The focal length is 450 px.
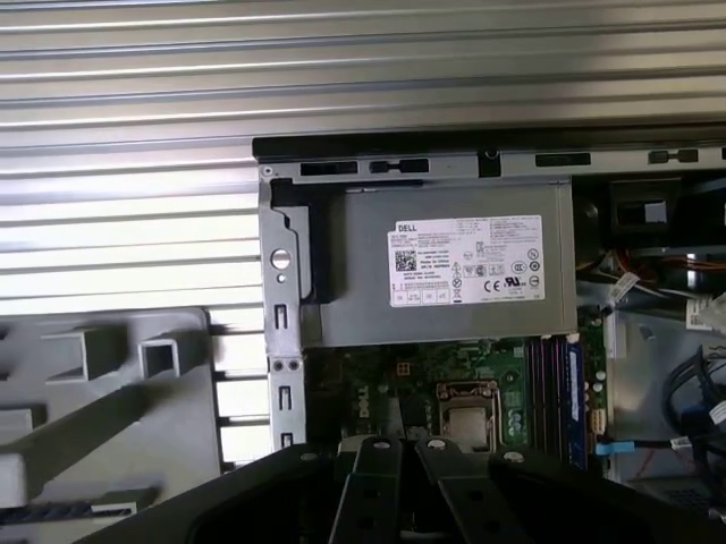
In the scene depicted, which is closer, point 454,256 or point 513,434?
point 454,256

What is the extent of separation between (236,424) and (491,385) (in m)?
0.217

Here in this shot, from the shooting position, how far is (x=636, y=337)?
0.384 metres

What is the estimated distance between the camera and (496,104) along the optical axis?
37.4 centimetres

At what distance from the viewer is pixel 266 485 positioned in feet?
0.306

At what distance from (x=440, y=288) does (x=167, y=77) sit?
1.001 ft

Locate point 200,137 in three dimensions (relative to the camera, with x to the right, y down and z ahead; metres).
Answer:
(-0.137, -0.117, 0.374)

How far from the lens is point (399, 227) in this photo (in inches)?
8.78

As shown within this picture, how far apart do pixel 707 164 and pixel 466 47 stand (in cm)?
22.3

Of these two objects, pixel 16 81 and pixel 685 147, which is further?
pixel 16 81

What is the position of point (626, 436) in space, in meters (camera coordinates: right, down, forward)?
(0.229, 0.140, 0.387)

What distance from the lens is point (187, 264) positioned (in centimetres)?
37.7

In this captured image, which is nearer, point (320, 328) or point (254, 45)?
point (320, 328)

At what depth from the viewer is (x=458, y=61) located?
1.221 ft

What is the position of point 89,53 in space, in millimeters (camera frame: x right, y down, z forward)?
(-230, -187, 372)

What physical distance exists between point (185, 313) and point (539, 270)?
11.12 inches

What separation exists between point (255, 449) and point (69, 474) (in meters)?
0.156

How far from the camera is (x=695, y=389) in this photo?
38.4cm

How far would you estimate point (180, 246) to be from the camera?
37.7cm

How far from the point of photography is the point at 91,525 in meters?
0.359

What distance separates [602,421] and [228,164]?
0.373 m
